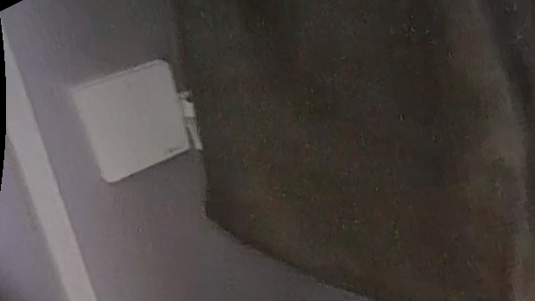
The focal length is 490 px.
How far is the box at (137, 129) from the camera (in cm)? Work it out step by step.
Edge pixels: (116, 72), (148, 167)
Actual size ≈ 9.0 cm
Apparent size = √((148 − 116)² + (167 − 72)²) = 100 px
Distance from the camera = focal length × actual size ÷ apparent size = 490 × 9.0 ÷ 100 = 44.1 cm
